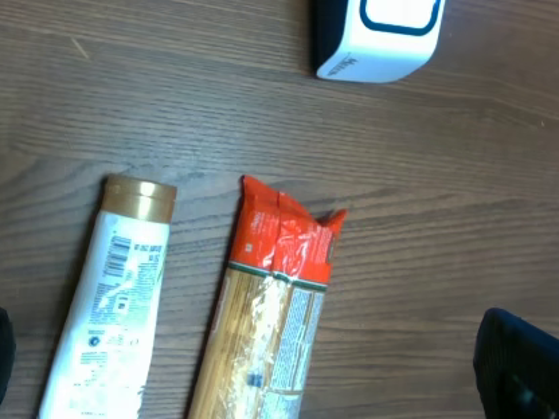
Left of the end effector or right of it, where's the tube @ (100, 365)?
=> Left, judging by the image.
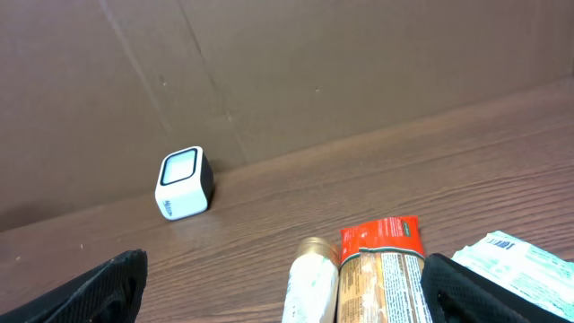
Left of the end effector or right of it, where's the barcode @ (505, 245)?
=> Right, judging by the image.
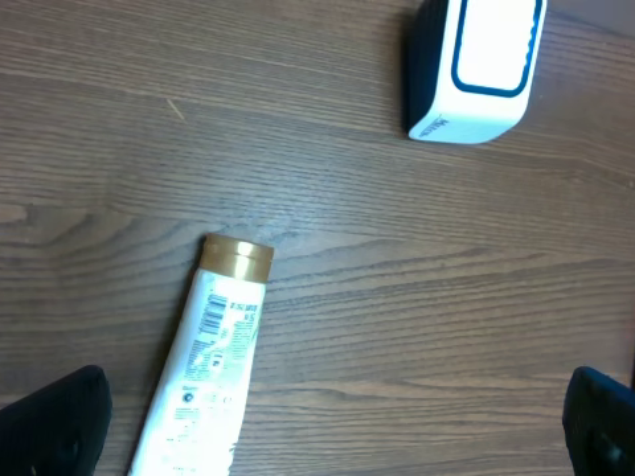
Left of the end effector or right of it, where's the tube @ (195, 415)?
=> Left, judging by the image.
